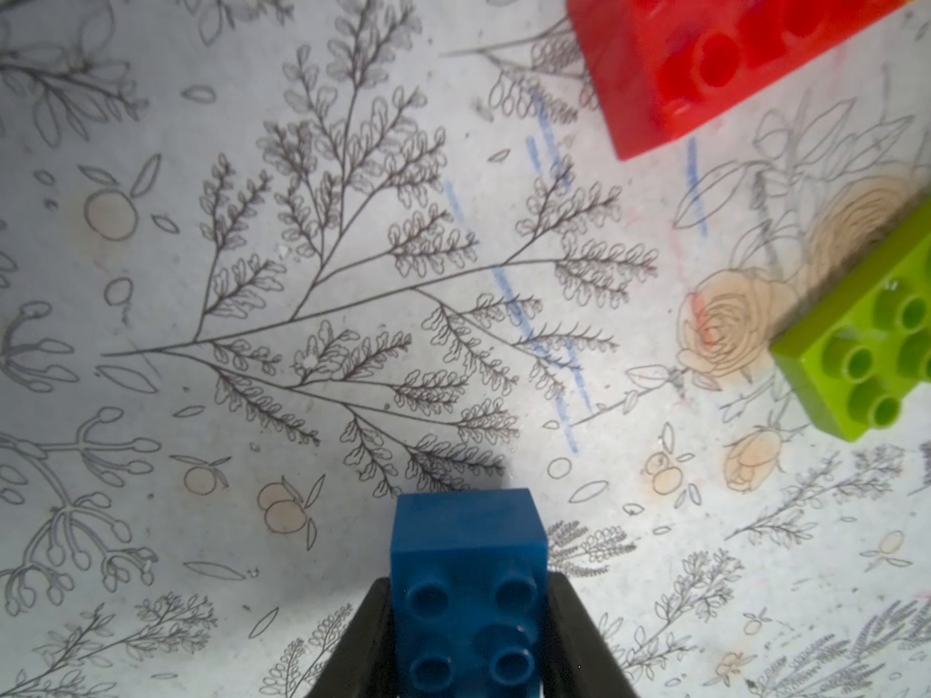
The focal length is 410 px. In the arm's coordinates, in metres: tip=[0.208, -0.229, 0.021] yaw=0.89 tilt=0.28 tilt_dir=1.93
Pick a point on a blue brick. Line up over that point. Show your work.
Blue brick: pixel (467, 542)
Going straight down, the gripper lands at: (465, 592)
Offset right in the picture: about -0.001 m
Offset up in the picture: about 0.021 m
Picture right, in the arm's axes = (cos(yaw), sin(yaw)) = (cos(0.89), sin(0.89)) = (0.629, 0.777)
Picture up, in the arm's axes = (-sin(yaw), cos(yaw)) = (-0.777, 0.629)
Move = offset right * picture right + offset up * picture up = -0.001 * (0.629, 0.777) + 0.021 * (-0.777, 0.629) = (-0.017, 0.012) m
Goal = tip + move = (0.208, -0.229) + (-0.017, 0.012) = (0.191, -0.217) m
Length of the move = sqrt((-0.017)^2 + 0.012^2) = 0.021 m
Lined up before moving (within 0.02 m)? 0.021 >= 0.02, so no
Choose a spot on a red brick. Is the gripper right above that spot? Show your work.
Red brick: pixel (704, 61)
Going straight down, the gripper lands at: (465, 592)
Offset right in the picture: about 0.039 m
Offset up in the picture: about 0.101 m
Picture right, in the arm's axes = (cos(yaw), sin(yaw)) = (cos(0.89), sin(0.89)) = (0.629, 0.777)
Picture up, in the arm's axes = (-sin(yaw), cos(yaw)) = (-0.777, 0.629)
Move = offset right * picture right + offset up * picture up = 0.039 * (0.629, 0.777) + 0.101 * (-0.777, 0.629) = (-0.054, 0.094) m
Goal = tip + move = (0.208, -0.229) + (-0.054, 0.094) = (0.154, -0.135) m
Length of the move = sqrt((-0.054)^2 + 0.094^2) = 0.108 m
Lined up (within 0.02 m)? 0.108 >= 0.02, so no
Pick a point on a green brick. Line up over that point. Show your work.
Green brick: pixel (891, 325)
Going straight down, the gripper lands at: (465, 592)
Offset right in the picture: about 0.101 m
Offset up in the picture: about 0.056 m
Picture right, in the arm's axes = (cos(yaw), sin(yaw)) = (cos(0.89), sin(0.89)) = (0.629, 0.777)
Picture up, in the arm's axes = (-sin(yaw), cos(yaw)) = (-0.777, 0.629)
Move = offset right * picture right + offset up * picture up = 0.101 * (0.629, 0.777) + 0.056 * (-0.777, 0.629) = (0.020, 0.114) m
Goal = tip + move = (0.208, -0.229) + (0.020, 0.114) = (0.228, -0.115) m
Length of the move = sqrt(0.020^2 + 0.114^2) = 0.116 m
Lined up before moving (within 0.02 m)? 0.116 >= 0.02, so no
